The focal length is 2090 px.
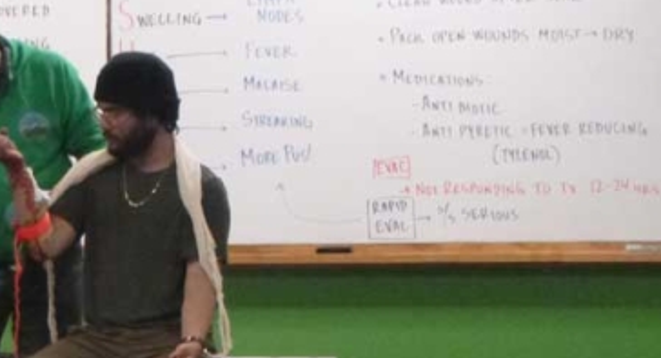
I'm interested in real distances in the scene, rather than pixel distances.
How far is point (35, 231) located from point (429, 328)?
2208 millimetres

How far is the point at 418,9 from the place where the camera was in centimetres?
638

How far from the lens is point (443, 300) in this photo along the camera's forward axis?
6.39 m

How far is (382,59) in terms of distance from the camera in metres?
6.39

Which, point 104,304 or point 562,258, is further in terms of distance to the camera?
point 562,258

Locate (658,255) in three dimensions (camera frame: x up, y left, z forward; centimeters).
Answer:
(-22, -96, 619)

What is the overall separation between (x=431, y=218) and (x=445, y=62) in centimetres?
47

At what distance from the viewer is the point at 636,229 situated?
622cm

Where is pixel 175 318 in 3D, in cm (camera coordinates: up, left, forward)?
(-30, 33, 447)

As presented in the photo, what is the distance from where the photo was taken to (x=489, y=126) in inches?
249

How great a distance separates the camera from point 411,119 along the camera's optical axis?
6.36 metres

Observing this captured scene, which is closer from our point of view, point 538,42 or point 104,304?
point 104,304

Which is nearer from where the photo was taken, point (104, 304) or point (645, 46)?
point (104, 304)

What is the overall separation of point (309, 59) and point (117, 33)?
24.4 inches

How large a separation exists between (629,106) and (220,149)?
1243mm

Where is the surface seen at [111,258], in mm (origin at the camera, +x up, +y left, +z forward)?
(-172, 471, 4485)

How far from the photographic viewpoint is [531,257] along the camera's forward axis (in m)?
6.27

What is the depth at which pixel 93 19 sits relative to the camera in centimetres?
655

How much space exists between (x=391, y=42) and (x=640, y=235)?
37.2 inches

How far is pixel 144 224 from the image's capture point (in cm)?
446

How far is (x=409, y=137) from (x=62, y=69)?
182cm
